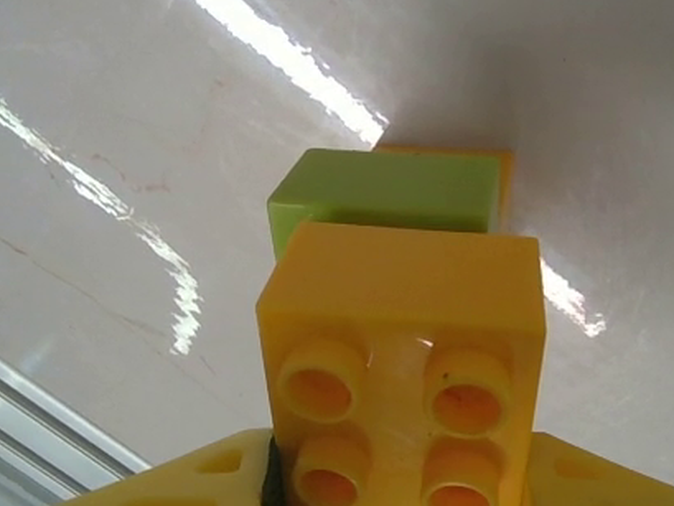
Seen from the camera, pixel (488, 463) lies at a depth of 76 millimetres.
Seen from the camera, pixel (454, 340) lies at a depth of 70 millimetres.
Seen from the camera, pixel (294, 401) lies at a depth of 76 millimetres.
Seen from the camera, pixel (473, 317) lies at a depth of 69 millimetres.
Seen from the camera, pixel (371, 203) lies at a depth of 92 millimetres.
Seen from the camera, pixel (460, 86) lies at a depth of 133 millimetres.
